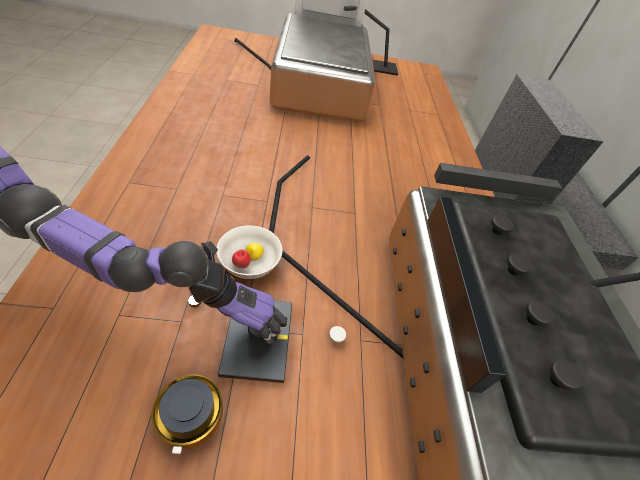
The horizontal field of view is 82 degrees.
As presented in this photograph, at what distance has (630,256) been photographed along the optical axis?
1.561 m

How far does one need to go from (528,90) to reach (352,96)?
74.3 centimetres

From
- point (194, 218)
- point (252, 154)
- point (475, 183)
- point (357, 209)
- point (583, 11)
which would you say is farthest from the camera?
point (583, 11)

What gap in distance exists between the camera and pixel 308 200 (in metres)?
1.096

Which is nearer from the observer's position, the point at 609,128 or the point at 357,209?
the point at 357,209

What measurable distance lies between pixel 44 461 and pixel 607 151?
7.691 feet

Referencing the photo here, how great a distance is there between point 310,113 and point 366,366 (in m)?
1.001

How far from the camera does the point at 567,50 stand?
2.180 m

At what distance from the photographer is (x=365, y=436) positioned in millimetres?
686

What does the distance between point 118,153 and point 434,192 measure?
0.925 meters

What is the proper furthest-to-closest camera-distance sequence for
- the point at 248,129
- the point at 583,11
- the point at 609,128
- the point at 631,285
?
the point at 583,11
the point at 609,128
the point at 631,285
the point at 248,129

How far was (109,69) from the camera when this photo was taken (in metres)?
2.931

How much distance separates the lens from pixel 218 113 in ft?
4.376

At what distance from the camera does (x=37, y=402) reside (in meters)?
0.641

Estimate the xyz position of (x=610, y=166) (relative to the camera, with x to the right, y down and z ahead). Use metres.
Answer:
(1.400, -0.354, 1.763)

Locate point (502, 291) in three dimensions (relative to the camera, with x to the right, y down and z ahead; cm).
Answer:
(33.1, 9.3, 66.3)

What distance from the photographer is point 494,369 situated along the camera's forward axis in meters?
0.496

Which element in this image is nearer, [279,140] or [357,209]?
[357,209]

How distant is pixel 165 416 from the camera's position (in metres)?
0.611

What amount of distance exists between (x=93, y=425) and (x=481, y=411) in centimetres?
63.8

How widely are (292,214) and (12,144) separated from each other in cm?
215.8

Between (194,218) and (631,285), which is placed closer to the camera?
(194,218)

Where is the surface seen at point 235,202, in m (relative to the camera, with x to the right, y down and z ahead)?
(-0.241, -0.107, 1.044)
